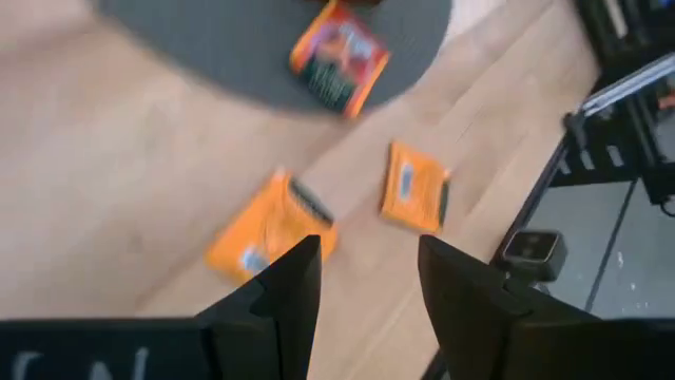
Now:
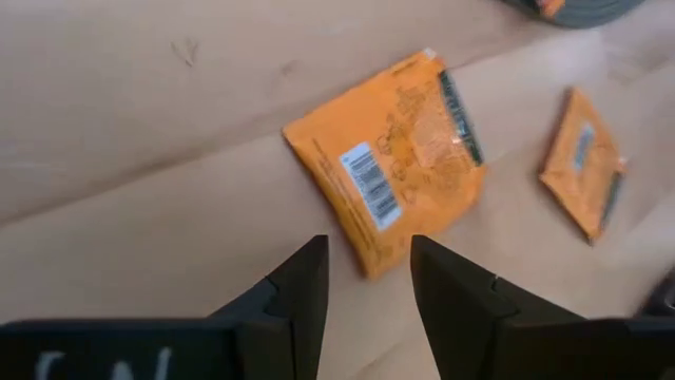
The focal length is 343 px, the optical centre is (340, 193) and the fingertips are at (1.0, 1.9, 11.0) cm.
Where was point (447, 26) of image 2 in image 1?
[289, 147]
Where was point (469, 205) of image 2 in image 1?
[332, 253]
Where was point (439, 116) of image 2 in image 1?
[293, 210]
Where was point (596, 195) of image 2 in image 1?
[431, 205]
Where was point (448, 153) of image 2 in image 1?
[305, 228]
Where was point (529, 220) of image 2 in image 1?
[383, 240]
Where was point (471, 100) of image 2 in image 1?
[319, 186]
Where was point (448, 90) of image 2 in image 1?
[298, 189]
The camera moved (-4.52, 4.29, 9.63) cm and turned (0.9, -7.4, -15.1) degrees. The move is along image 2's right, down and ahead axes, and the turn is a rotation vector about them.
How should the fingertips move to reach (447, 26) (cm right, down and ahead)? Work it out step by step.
In image 1: (289, 147)
Lens distortion: small
With the camera's turn undone = (289, 147) rotated by (-0.9, 7.4, 15.1) degrees = (346, 147)
Shift in y = 147 - 26 = 121 px
Pixels from centre = 147 - 193 = -46 px
Depth = (focal length * move down - pixels from centre * move ahead) / shift = (343 * 4.29 - (-46) * 9.63) / 121 = (1471.47 - (-442.98)) / 121 = 1914.45 / 121 = 15.8 cm
Right of the camera = (x - centre x) * depth / focal length = (447 - 340) * 15.8 / 343 = 4.9 cm
Down from the camera = (y - centre y) * depth / focal length = (26 - 193) * 15.8 / 343 = -7.7 cm
Offset = (right, down, depth) - fingertips = (4.9, -7.7, 15.8) - (1.0, 1.9, 11.0) = (3.9, -9.6, 4.8) cm
Would the fingertips close on that exact spot? no
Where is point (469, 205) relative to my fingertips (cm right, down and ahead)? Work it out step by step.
In image 1: (332, 253)
Lens distortion: small
With the camera's turn undone = (332, 253) rotated by (-0.9, 7.4, 15.1) degrees = (360, 260)
Shift in x = 360 - 469 = -109 px
Pixels from centre = 360 - 340 = 20 px
Depth = (focal length * move right - pixels from centre * move ahead) / shift = (343 * (-4.52) - 20 * 9.63) / (-109) = (-1550.36 - 192.6) / (-109) = -1742.96 / (-109) = 16.0 cm
Right of the camera = (x - centre x) * depth / focal length = (469 - 340) * 16.0 / 343 = 6.0 cm
Down from the camera = (y - centre y) * depth / focal length = (205 - 193) * 16.0 / 343 = 0.6 cm
Offset = (right, down, depth) - fingertips = (6.0, 0.6, 16.0) - (1.0, 1.9, 11.0) = (5.0, -1.3, 5.0) cm
Would the fingertips close on that exact spot? no
